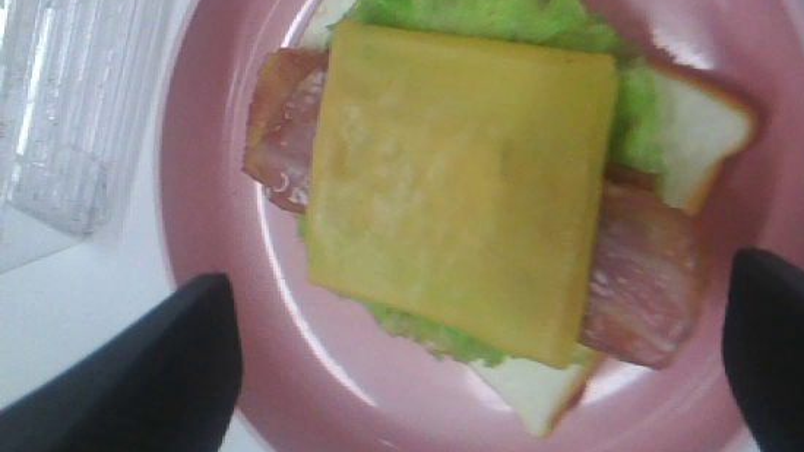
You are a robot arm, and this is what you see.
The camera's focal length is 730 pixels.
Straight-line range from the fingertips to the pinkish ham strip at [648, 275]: 0.072 meters.
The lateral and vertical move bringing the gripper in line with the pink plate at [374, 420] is 0.029 meters left and 0.103 meters down.
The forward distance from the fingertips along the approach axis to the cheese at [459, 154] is 0.082 meters.
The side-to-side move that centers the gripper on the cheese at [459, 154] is 0.001 meters left.
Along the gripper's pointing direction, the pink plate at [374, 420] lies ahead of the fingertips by 0.089 meters.
